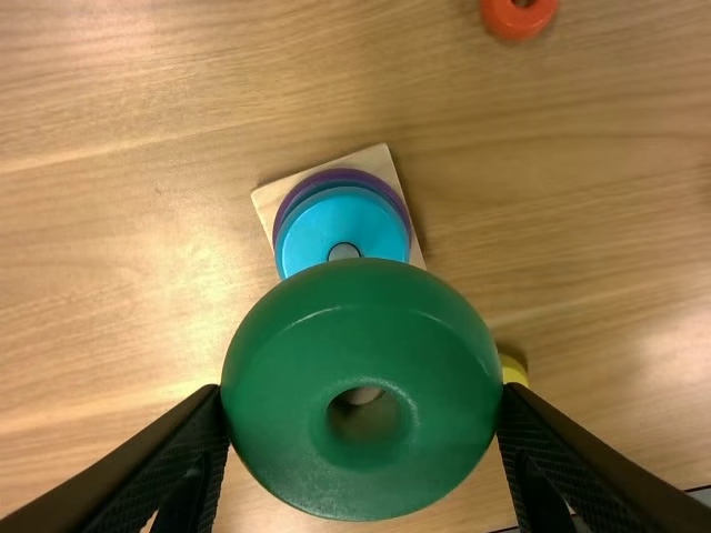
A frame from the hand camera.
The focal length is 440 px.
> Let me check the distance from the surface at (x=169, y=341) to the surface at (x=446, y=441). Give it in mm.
249 millimeters.
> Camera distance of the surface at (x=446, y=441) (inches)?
3.3 inches.
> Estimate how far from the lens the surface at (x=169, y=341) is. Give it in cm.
28.8 centimeters.
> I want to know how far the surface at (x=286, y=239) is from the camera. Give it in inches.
7.8 inches.
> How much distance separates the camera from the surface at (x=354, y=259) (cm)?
8.8 centimeters.
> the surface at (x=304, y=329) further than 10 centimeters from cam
No.
